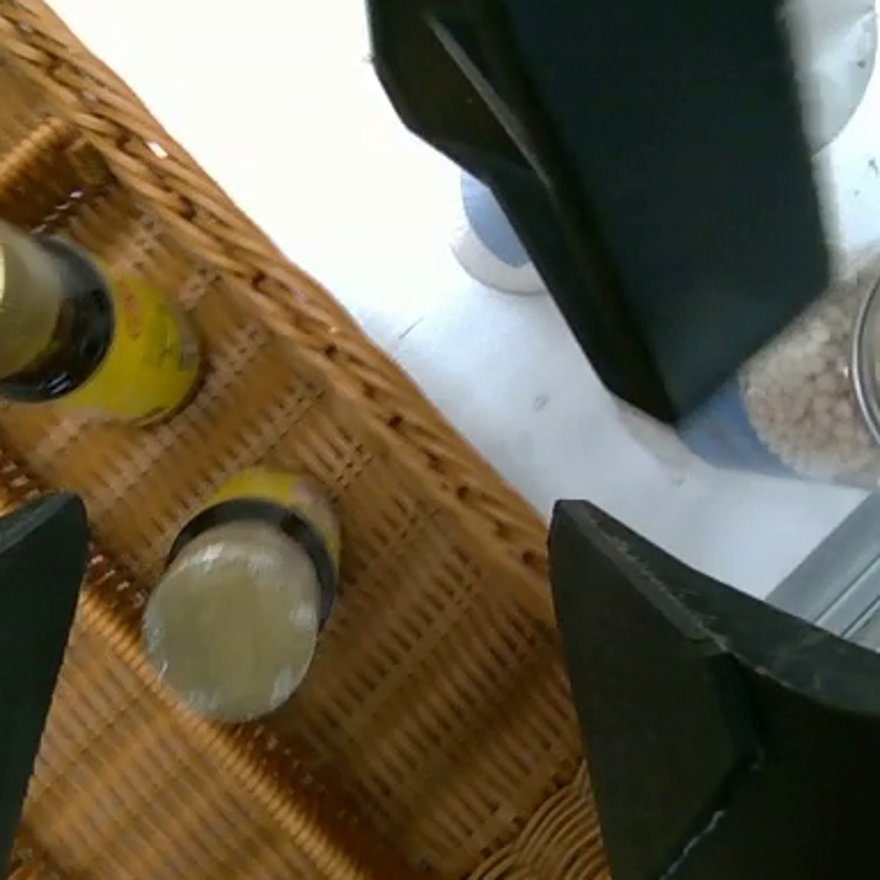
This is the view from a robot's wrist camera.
Q1. For alignment with the jar at pixel (237, 613), is a left correction of the hand required?
a. No
b. Yes
A1. b.

Q2. What lateral offset separates the wicker tray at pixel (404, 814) from the gripper's fingertips?
a. 2.5 centimetres to the left
b. 2.5 centimetres to the right
A2. b.

Q3. How far away does the jar at pixel (237, 613) sit from the point where this was shot?
a. 10.0 centimetres
b. 14.4 centimetres
c. 21.0 centimetres
A3. b.

